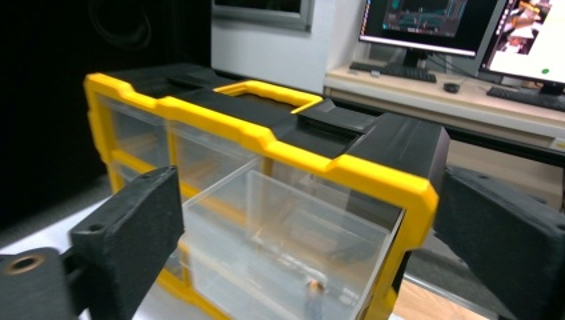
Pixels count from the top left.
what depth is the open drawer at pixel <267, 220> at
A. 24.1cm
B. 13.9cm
A.
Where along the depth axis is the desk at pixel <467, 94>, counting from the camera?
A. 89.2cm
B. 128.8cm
B.
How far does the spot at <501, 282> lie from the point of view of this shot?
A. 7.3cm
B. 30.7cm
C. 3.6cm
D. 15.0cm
A.
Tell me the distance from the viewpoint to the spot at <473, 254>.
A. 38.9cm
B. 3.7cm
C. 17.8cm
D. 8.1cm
D.
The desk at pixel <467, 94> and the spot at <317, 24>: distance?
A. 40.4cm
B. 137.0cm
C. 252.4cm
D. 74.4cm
D.
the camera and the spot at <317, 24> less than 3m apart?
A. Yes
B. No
A.
